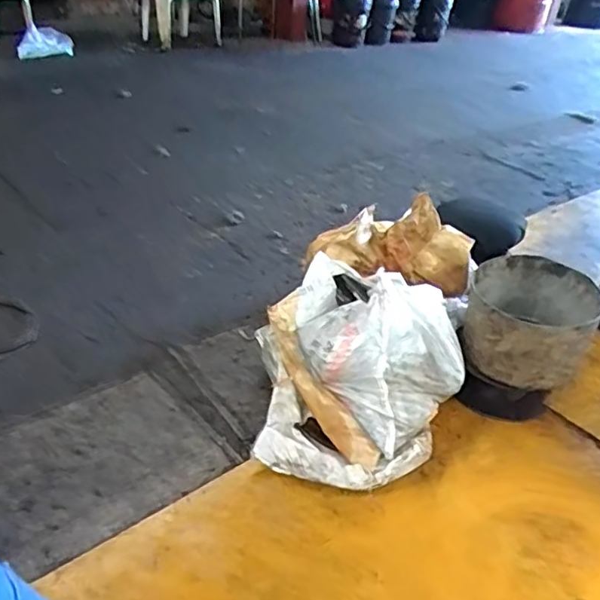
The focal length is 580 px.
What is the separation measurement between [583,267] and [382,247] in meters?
0.959

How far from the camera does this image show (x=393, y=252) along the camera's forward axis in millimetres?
1396

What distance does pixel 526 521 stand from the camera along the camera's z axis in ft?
3.755

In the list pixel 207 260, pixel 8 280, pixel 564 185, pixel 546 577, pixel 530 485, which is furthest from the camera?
pixel 564 185

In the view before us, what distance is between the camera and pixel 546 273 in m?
1.443

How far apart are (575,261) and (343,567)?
4.812ft

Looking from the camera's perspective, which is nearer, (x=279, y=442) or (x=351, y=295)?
(x=279, y=442)

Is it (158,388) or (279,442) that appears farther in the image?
(158,388)

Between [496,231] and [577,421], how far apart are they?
1.884 feet

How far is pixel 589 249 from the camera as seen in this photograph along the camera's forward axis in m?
2.104

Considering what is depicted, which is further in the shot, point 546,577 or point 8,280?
point 8,280

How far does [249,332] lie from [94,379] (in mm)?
425

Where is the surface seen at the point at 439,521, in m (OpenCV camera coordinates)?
(0.273, 0.434, 1.130)

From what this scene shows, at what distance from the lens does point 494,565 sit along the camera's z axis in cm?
106.0

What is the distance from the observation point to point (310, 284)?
1.290 meters

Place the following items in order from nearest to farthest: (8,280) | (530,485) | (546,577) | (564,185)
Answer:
1. (546,577)
2. (530,485)
3. (8,280)
4. (564,185)

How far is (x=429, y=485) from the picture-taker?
1.204 m

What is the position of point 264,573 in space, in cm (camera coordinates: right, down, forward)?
(-6.2, 48.6, 102.3)

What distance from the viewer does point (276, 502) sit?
1132 mm

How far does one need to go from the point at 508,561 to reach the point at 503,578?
0.131 feet

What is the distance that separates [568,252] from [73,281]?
166.3 centimetres

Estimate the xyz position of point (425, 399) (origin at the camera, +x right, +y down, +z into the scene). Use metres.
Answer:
(0.276, 0.220, 1.269)

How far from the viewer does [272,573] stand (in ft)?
3.360
